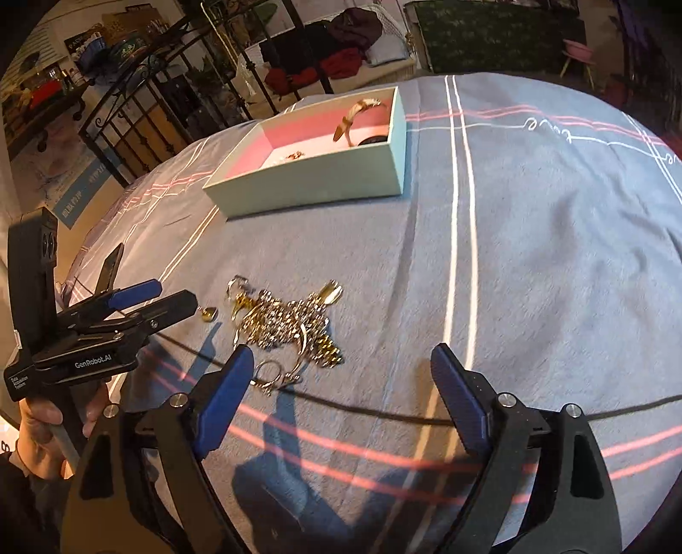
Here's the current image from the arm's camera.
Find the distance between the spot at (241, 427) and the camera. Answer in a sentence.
The camera sees the spot at (241, 427) at a depth of 12.5 cm.
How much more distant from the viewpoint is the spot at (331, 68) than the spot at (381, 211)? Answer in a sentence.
The depth gap between the spot at (381, 211) and the farther spot at (331, 68) is 94.3 cm.
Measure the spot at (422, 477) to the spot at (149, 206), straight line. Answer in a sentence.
The 3D distance between the spot at (422, 477) and the spot at (149, 206) comes to 69.5 cm.
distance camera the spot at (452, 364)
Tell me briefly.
The spot at (452, 364) sits 9.0 cm from the camera.
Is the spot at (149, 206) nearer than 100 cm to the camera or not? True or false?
True
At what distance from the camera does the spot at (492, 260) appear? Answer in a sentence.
The z-distance from the camera to the spot at (492, 260) is 14.0 cm.
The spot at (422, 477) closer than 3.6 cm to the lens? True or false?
False
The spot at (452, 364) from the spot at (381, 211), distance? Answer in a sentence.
The direct distance between the spot at (452, 364) and the spot at (381, 211) works out to 13.8 cm.
